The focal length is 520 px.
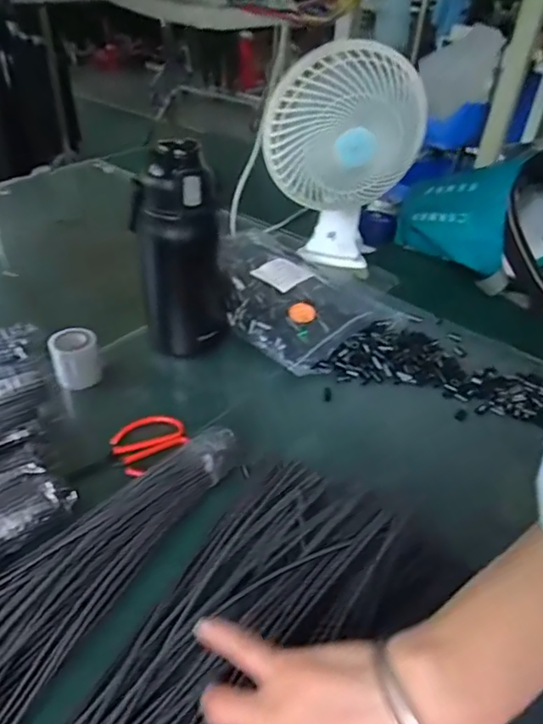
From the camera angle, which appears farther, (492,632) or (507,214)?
(507,214)

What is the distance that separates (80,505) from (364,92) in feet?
1.84

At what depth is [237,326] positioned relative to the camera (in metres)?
0.66

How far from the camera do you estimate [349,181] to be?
70.8 cm

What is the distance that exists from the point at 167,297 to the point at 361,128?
326 mm

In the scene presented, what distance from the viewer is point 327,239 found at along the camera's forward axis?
83.9 cm

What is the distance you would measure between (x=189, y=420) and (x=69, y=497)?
16.1 cm

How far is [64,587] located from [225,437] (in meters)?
0.18

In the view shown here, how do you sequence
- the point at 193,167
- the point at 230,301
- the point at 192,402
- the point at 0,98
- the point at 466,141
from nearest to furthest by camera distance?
the point at 193,167
the point at 192,402
the point at 230,301
the point at 466,141
the point at 0,98

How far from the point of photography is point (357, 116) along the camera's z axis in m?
0.65

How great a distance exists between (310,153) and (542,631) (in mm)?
590

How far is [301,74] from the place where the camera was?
63.5 cm

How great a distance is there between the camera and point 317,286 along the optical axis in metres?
0.71

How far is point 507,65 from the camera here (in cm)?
85.4

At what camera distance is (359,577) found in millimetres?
378

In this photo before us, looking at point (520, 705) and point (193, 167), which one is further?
point (193, 167)

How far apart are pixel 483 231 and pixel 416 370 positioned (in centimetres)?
24.9

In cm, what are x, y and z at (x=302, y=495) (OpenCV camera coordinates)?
(2.7, 11.6, 45.4)

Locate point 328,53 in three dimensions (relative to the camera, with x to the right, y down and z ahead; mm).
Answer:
(69, -372, 630)

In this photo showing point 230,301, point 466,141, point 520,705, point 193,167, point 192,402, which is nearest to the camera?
point 520,705

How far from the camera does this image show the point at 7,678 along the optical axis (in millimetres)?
325

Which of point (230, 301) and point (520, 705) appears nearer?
point (520, 705)

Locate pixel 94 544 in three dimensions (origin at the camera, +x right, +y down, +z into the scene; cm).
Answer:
(-13.0, 13.4, 38.3)
